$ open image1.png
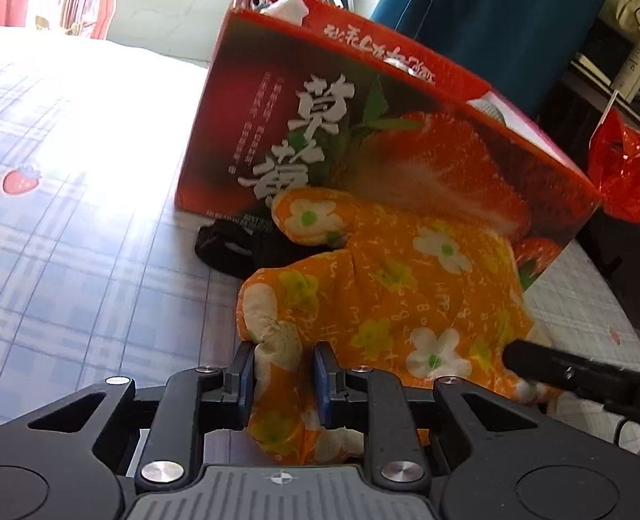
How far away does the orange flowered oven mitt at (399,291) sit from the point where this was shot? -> 0.180 m.
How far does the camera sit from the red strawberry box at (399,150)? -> 0.226 m.
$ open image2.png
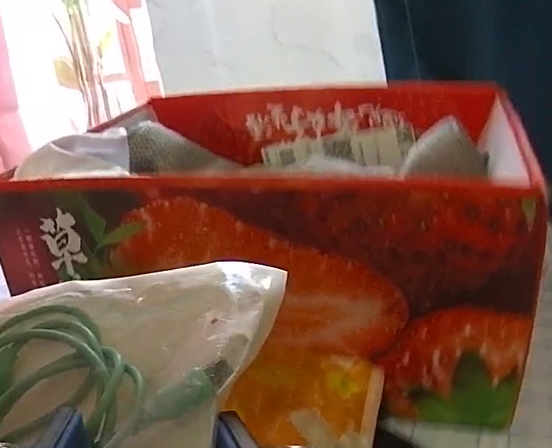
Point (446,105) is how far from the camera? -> 0.430 m.
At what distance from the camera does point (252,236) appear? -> 0.268 m.
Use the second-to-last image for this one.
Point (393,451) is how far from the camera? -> 0.067 m.
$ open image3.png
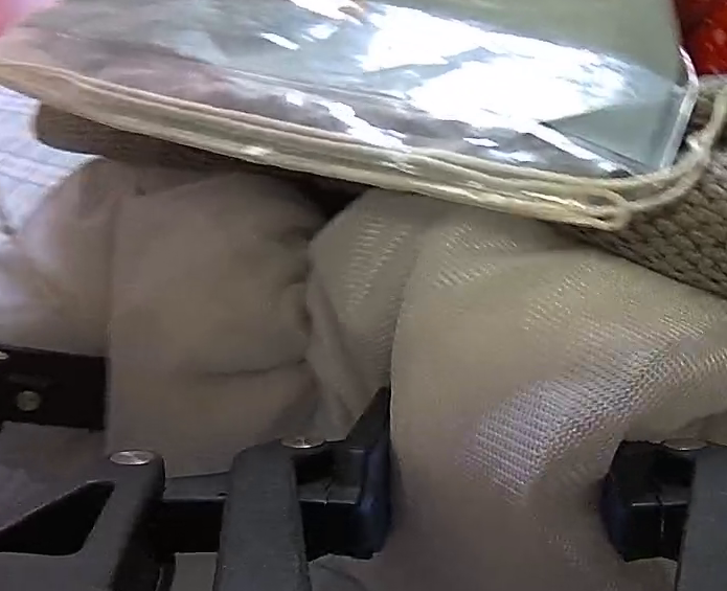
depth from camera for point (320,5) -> 0.168 m.
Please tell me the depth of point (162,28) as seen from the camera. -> 0.171 m.
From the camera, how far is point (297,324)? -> 0.155 m.
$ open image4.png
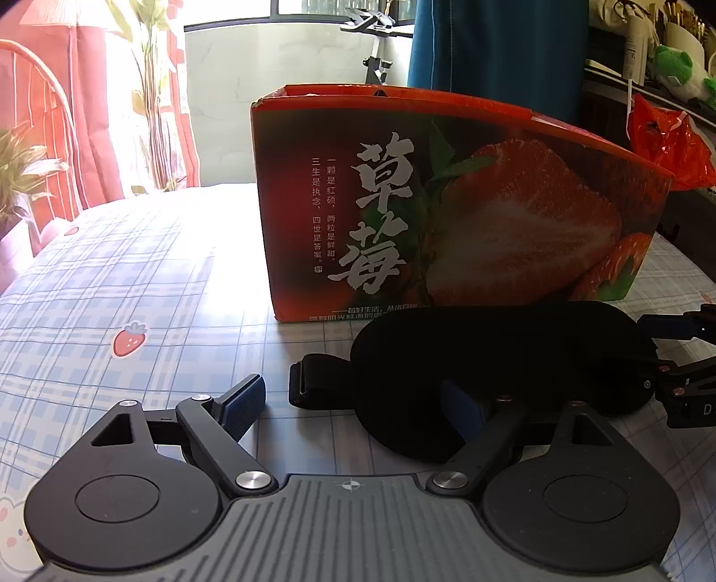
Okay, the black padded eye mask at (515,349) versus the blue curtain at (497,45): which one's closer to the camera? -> The black padded eye mask.
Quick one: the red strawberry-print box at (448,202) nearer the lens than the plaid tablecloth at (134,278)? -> Yes.
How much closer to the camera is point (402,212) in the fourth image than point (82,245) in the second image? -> 0.139 m.
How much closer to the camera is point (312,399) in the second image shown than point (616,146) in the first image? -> 0.156 m.
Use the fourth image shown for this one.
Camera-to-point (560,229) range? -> 0.179 m.
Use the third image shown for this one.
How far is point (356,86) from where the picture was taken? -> 0.146 m.
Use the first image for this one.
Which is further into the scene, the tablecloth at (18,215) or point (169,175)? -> Point (169,175).
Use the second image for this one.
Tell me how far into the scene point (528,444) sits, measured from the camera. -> 0.259 m.
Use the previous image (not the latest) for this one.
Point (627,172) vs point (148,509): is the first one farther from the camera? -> Yes.
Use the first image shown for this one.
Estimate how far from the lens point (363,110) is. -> 0.207 m.
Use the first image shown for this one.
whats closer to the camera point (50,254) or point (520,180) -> Point (50,254).
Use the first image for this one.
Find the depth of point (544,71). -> 0.491 m.
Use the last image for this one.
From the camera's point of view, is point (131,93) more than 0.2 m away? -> Yes.
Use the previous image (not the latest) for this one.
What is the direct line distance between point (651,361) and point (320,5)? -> 0.109 m.
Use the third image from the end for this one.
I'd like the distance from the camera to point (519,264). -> 0.232 m.
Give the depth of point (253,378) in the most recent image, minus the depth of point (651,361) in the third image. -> 0.026 m.
